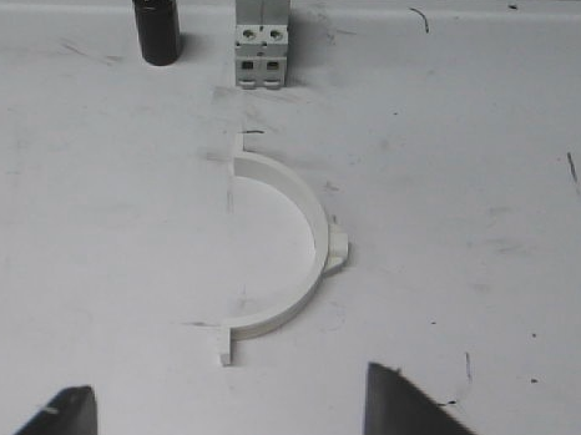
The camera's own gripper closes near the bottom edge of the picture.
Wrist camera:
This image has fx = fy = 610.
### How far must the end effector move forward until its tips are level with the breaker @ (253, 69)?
34.9 cm in the pointing direction.

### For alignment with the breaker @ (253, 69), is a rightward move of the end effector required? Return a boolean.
True

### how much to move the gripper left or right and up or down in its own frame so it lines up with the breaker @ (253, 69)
Move the gripper 1.5 cm to the right and 4.5 cm up.

